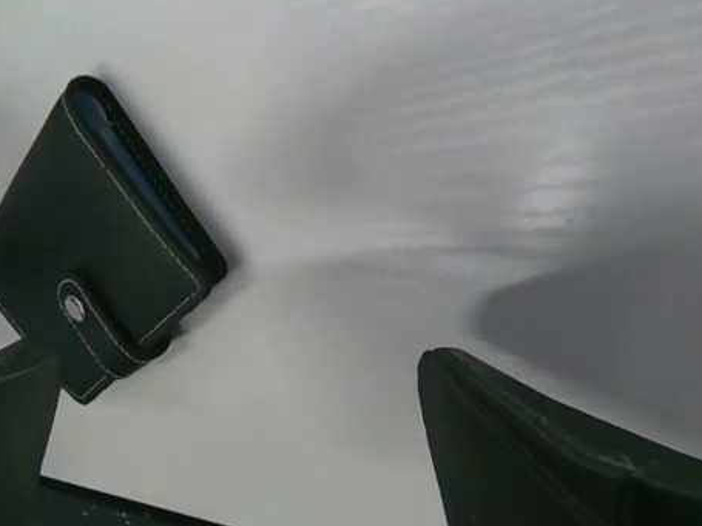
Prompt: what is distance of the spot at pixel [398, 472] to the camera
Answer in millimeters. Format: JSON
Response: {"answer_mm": 196}

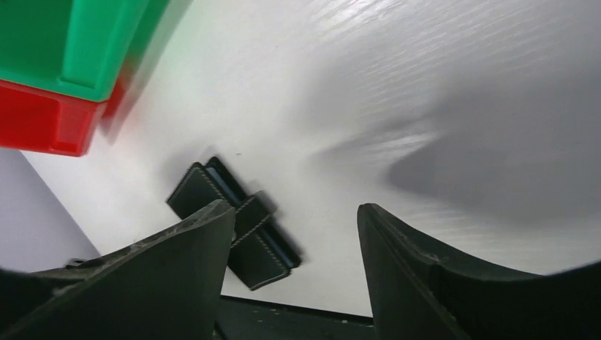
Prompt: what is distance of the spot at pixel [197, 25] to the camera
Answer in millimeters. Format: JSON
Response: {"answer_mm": 180}

